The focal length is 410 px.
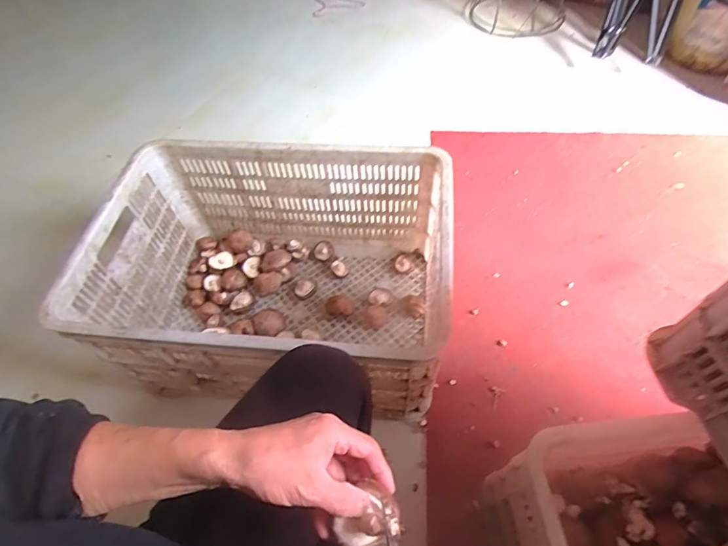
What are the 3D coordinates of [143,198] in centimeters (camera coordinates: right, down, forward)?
(-42.2, -14.3, 79.1)

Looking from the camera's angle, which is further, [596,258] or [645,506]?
[596,258]

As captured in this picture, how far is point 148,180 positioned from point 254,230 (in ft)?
0.809

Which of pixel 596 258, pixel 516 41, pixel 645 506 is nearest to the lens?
pixel 645 506

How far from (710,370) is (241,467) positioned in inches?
18.47

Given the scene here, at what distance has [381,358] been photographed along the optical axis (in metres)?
0.537

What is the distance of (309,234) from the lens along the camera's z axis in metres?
0.956

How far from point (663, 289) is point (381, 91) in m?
1.155

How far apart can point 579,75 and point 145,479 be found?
5.287ft

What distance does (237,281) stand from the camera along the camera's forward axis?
3.066 feet

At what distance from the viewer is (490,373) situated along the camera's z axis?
2.685 feet

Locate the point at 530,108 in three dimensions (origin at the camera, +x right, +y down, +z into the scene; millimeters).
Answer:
(605, -598, 1502)

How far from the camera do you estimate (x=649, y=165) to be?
3.511 feet

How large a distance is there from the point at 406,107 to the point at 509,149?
55.1 centimetres

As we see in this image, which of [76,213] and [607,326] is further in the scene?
[76,213]

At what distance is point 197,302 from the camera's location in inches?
36.24

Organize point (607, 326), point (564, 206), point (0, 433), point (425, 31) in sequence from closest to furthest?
point (0, 433) < point (607, 326) < point (564, 206) < point (425, 31)

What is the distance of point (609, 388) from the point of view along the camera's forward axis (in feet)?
2.547

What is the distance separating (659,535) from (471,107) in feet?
4.627

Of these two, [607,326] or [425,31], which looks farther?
[425,31]

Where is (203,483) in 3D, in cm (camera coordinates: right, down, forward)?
(-12.1, 15.9, 31.3)

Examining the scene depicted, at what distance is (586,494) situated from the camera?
1.900ft

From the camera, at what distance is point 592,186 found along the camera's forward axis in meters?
1.067
